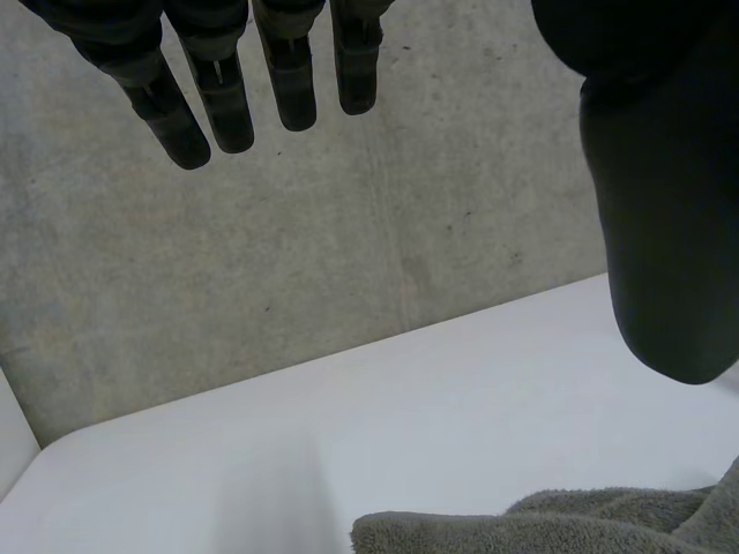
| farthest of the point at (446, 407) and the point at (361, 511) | point at (446, 407) |
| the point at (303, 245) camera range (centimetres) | 67 |
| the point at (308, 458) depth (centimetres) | 47 |
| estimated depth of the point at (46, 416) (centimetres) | 64 |
